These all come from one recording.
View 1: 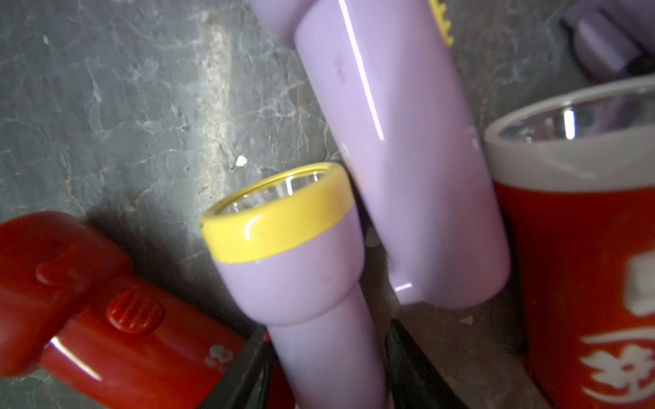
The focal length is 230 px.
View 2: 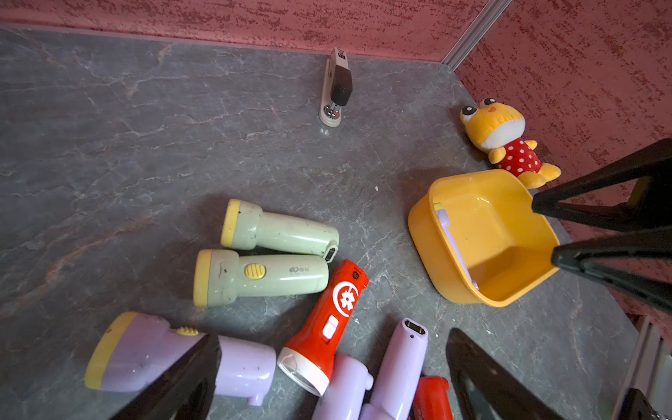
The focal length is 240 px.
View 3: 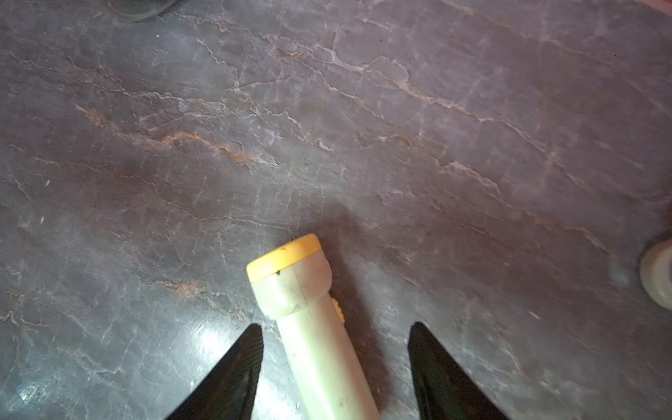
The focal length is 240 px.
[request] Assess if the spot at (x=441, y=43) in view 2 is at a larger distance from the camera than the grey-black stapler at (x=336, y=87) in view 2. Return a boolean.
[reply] True
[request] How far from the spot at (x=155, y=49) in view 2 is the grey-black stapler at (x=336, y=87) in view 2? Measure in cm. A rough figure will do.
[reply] 25 cm
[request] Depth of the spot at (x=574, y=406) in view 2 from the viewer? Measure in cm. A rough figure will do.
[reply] 33 cm
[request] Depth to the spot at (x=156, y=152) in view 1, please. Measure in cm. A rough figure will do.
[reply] 9 cm
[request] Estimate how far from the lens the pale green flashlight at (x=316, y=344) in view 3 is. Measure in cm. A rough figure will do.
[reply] 12 cm
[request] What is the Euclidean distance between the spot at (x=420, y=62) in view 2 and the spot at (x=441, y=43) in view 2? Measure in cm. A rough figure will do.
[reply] 6 cm
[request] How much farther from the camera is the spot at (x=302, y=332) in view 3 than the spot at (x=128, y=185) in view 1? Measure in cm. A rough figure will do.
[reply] 3 cm
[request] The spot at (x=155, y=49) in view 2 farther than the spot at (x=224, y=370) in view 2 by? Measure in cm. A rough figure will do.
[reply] 14 cm
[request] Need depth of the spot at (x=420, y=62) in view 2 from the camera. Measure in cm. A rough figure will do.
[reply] 65 cm
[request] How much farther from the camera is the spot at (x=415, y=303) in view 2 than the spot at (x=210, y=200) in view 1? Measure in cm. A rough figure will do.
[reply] 21 cm
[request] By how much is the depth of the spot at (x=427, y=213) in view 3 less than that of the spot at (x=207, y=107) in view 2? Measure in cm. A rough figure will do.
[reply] 15 cm
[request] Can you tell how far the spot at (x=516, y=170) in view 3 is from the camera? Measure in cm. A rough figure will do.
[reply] 16 cm
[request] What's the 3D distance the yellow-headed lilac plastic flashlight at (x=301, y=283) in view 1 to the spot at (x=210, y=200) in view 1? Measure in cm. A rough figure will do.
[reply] 6 cm
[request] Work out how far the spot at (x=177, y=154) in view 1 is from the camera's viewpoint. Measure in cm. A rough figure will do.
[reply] 9 cm
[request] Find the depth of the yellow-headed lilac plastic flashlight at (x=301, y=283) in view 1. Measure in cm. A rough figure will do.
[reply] 6 cm
